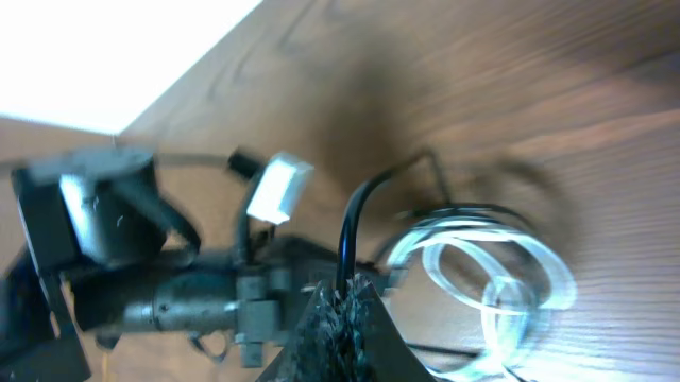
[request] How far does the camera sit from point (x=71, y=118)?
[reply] 85.4 cm.
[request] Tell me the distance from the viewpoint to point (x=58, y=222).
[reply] 18.8 cm.
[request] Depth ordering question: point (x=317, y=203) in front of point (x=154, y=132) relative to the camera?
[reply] Yes.
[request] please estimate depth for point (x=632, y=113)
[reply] 22.9 cm.
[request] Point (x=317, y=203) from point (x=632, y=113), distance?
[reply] 29.7 cm.
